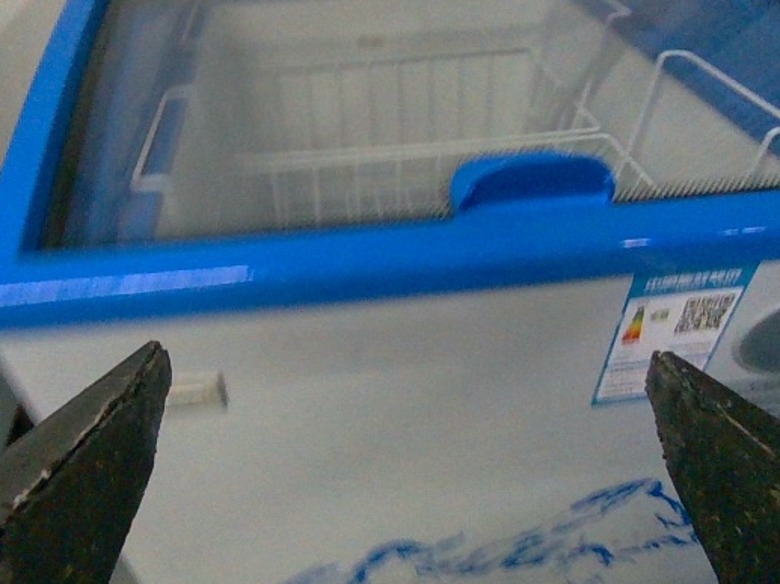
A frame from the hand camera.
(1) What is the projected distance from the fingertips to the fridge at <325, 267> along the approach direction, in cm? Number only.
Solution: 14.8
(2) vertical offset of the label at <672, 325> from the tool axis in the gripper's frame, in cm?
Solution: down 12.6
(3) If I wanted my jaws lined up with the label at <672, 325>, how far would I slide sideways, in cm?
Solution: right 15.9
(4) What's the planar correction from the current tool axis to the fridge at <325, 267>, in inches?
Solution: left 0.8; down 2.9
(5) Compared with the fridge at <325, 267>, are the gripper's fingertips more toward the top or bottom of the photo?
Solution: bottom
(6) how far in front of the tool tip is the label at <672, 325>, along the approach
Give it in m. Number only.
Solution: 0.174
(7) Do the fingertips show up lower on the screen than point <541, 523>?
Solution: no
